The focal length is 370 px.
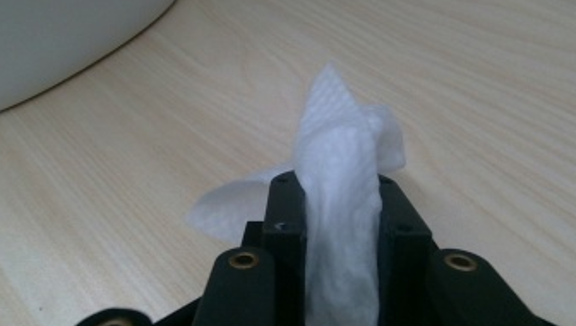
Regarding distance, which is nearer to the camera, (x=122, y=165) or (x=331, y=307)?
(x=331, y=307)

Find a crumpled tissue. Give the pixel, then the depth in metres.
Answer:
(345, 163), 0.086 metres

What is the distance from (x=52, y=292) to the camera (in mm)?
137

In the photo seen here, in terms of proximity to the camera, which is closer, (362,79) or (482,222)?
(482,222)

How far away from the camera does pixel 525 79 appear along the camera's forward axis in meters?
0.178

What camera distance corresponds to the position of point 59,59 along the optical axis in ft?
0.598

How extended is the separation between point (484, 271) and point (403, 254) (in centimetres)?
1.4

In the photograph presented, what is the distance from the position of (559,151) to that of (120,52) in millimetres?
218

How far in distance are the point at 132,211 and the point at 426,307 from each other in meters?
0.124

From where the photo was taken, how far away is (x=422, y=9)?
0.208 metres

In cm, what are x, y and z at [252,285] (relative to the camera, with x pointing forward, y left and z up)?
(6.2, 0.6, -2.1)

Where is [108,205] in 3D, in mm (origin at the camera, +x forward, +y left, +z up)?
(155, 75, -18)

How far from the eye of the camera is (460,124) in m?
0.167

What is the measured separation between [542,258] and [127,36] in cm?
21.9

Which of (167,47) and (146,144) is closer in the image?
(146,144)

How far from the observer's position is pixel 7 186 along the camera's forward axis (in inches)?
6.39

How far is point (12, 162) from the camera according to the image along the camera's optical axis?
0.169 m

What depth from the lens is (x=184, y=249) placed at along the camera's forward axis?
5.64 inches
